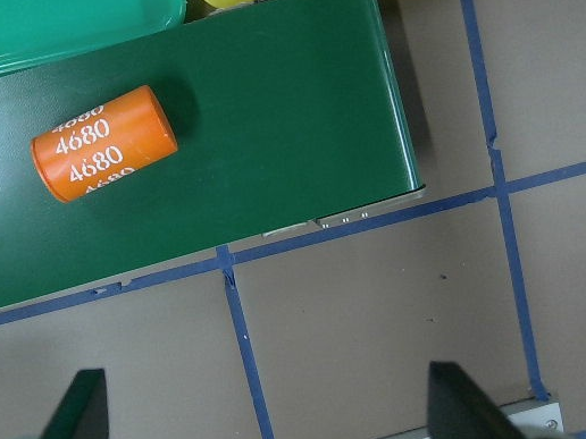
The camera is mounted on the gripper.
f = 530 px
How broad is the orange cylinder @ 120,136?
Around 4.6 cm
